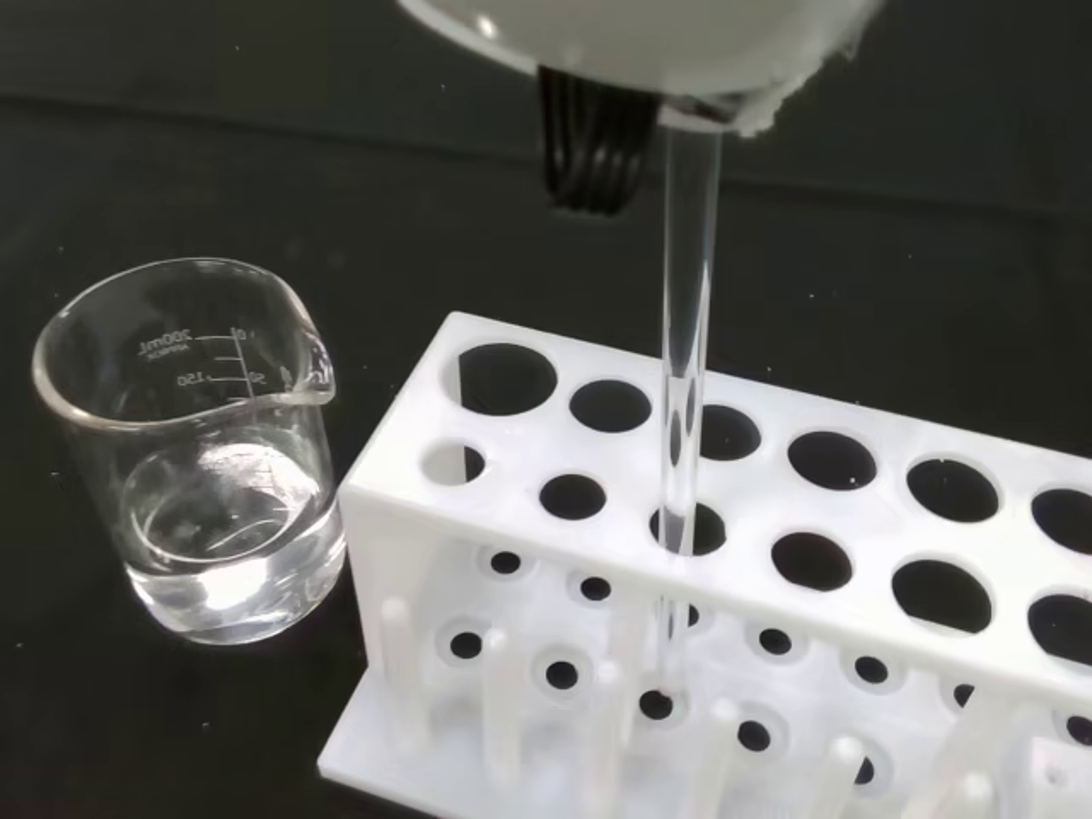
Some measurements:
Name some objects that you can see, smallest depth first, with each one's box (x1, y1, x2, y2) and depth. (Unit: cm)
1. white test tube rack: [319, 314, 1092, 819]; 22.8 cm
2. glass beaker: [32, 258, 345, 645]; 32.5 cm

